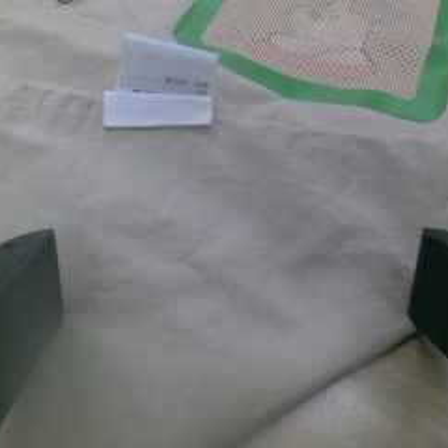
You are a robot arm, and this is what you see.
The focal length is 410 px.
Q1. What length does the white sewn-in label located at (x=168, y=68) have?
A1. 3 centimetres

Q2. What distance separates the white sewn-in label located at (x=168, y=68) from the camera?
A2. 11 centimetres

